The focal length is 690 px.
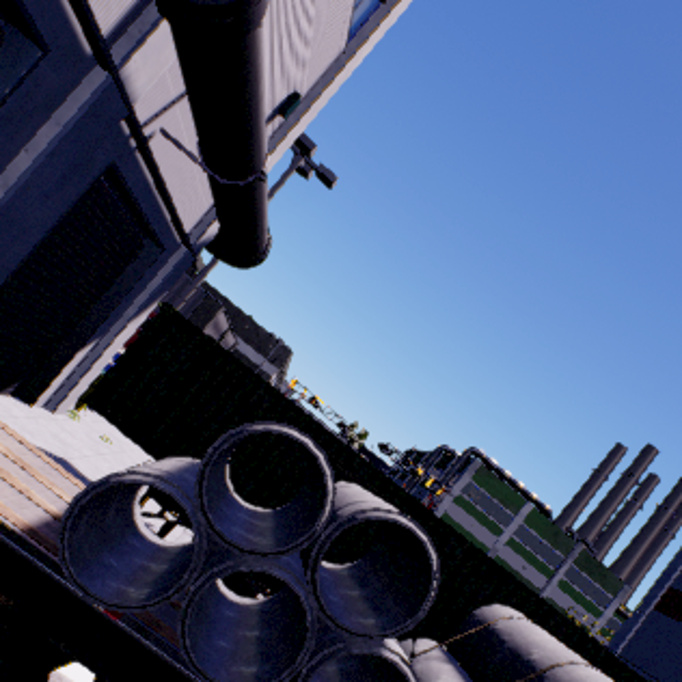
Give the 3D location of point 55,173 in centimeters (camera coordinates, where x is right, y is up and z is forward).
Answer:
(-352, 194, 940)

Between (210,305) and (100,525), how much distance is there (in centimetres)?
3395

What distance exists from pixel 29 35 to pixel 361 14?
1126cm

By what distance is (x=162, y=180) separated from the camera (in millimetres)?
12505

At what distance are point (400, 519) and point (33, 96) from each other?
21.9ft

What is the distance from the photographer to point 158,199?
1378 centimetres

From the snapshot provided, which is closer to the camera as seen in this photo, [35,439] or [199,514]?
[199,514]

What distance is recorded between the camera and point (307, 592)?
165 inches

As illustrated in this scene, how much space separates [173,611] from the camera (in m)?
4.80

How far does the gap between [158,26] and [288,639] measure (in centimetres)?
761

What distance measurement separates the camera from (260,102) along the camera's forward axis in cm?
973

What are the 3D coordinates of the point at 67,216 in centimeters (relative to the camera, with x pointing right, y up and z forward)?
(-426, 180, 1177)

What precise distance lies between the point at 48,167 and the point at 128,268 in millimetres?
6696

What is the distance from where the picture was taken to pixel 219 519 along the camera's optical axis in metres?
4.43

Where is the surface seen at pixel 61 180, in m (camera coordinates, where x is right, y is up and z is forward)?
(-3.53, 1.92, 9.64)

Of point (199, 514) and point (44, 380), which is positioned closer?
point (199, 514)

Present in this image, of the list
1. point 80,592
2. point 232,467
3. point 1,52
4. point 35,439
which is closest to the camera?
point 80,592

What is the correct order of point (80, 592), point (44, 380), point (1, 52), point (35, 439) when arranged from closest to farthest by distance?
point (80, 592) < point (1, 52) < point (35, 439) < point (44, 380)

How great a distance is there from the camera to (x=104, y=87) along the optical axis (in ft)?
30.0

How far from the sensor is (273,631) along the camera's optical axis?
512cm

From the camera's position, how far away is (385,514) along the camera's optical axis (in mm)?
4292

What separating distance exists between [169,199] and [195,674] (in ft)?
34.4

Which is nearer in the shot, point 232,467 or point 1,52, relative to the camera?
point 1,52
